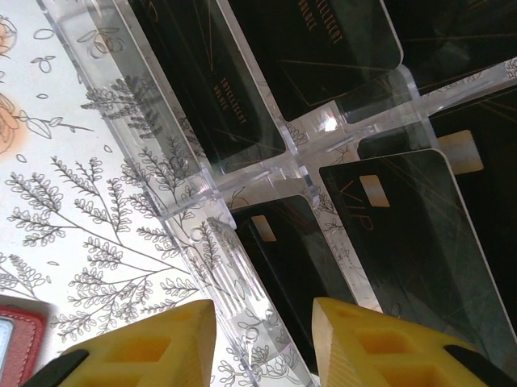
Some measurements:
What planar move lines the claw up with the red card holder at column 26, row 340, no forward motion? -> 11.0 cm to the left; 5.2 cm down.
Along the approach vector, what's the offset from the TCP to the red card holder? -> Around 3.4 cm.
